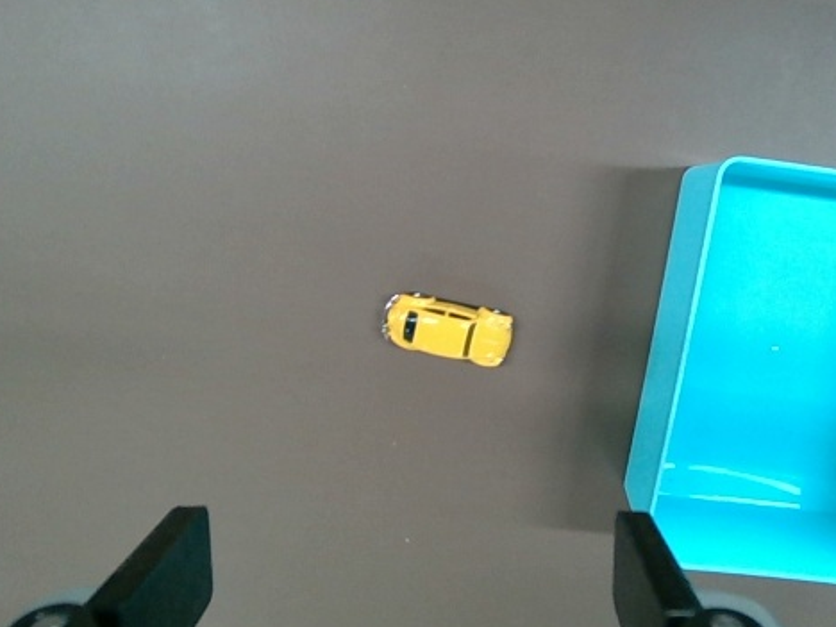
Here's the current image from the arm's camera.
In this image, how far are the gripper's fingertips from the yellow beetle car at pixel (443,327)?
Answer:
39.2 centimeters
